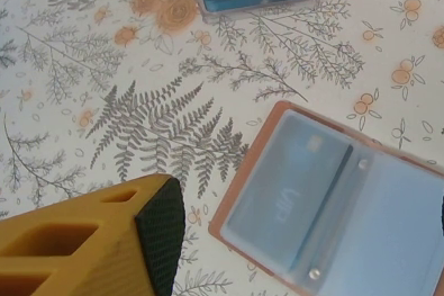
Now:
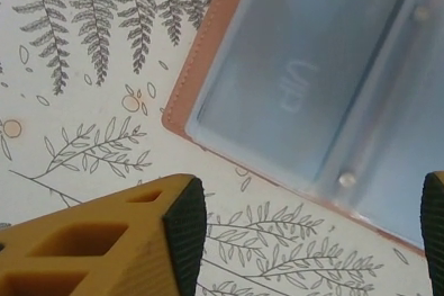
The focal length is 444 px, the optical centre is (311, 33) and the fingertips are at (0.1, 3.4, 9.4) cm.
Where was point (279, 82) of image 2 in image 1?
[276, 202]
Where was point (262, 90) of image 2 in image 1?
[266, 206]
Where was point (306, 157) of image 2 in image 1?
[287, 252]
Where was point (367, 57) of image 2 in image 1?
[328, 189]
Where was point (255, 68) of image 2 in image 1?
[264, 193]
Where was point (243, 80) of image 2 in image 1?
[256, 201]
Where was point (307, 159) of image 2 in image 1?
[288, 254]
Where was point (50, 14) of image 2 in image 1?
[158, 161]
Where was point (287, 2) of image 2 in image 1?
[285, 154]
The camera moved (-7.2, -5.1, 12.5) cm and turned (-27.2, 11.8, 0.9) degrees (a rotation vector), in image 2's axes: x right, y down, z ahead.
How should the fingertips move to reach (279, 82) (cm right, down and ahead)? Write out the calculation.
Match in image 1: (276, 202)
Lens distortion: small
With the camera's turn undone = (276, 202) rotated by (27.2, -11.8, -0.9) degrees = (186, -14)
Shift in y = -14 - 82 = -96 px
Pixels from centre = -14 - 33 = -47 px
Depth = (focal length × move down - pixels from centre × move ahead) / shift = (444 × (-5.1) - (-47) × 12.5) / (-96) = (-2264.4 - (-587.5)) / (-96) = -1676.9 / (-96) = 17.5 cm
Right of the camera = (x - centre x) × depth / focal length = (279 - 311) × 17.5 / 444 = -1.3 cm
Down from the camera = (y - centre y) × depth / focal length = (82 - 33) × 17.5 / 444 = 1.9 cm
From the fingertips = (right, down, depth) - fingertips = (-1.3, 1.9, 17.5) - (0.1, 3.4, 9.4) = (-1.4, -1.5, 8.1) cm
Between the fingers? no
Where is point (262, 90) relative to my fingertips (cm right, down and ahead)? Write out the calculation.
Match in image 1: (266, 206)
Lens distortion: small
With the camera's turn undone = (266, 206) rotated by (27.2, -11.8, -0.9) degrees = (176, -10)
Shift in y = -10 - 90 = -100 px
Pixels from centre = -10 - 33 = -43 px
Depth = (focal length × move down - pixels from centre × move ahead) / shift = (444 × (-5.1) - (-43) × 12.5) / (-100) = (-2264.4 - (-537.5)) / (-100) = -1726.9 / (-100) = 17.3 cm
Right of the camera = (x - centre x) × depth / focal length = (262 - 311) × 17.3 / 444 = -1.9 cm
Down from the camera = (y - centre y) × depth / focal length = (90 - 33) × 17.3 / 444 = 2.2 cm
From the fingertips = (right, down, depth) - fingertips = (-1.9, 2.2, 17.3) - (0.1, 3.4, 9.4) = (-2.0, -1.2, 7.9) cm
Between the fingers? no
